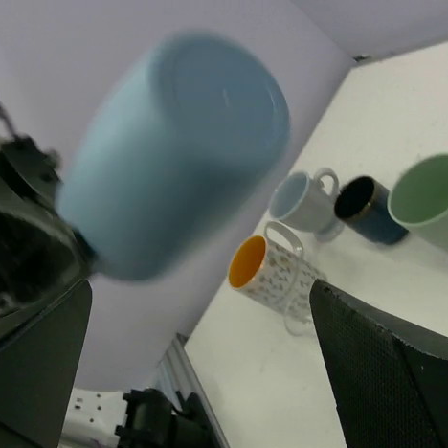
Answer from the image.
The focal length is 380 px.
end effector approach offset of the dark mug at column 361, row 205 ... 25.8 centimeters.
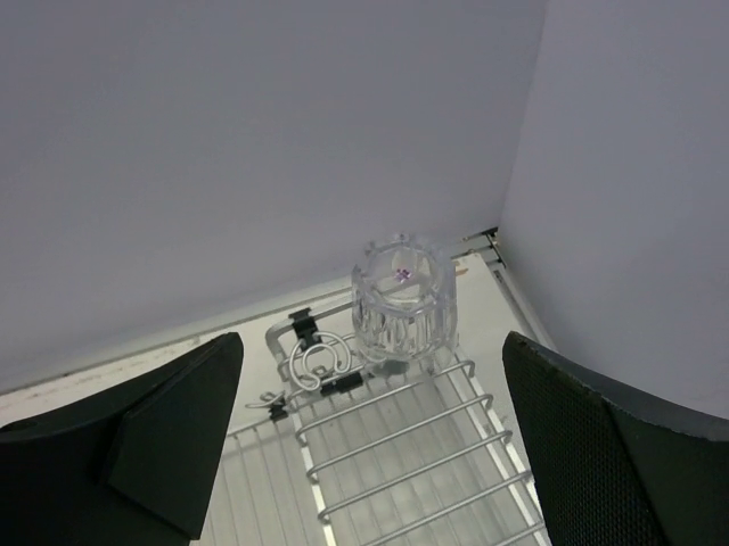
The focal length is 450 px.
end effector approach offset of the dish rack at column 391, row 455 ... 10.1 centimeters.
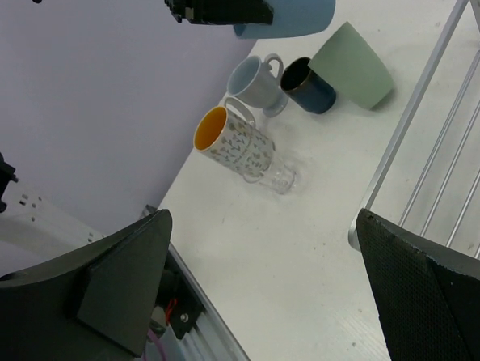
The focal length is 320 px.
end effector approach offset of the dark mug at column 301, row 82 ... 36.6 centimeters.
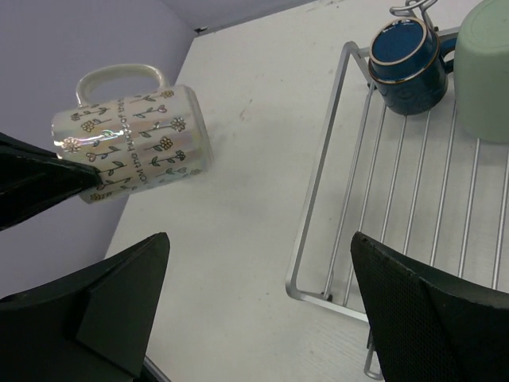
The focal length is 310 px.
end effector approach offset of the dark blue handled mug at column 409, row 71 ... 18.3 centimeters.
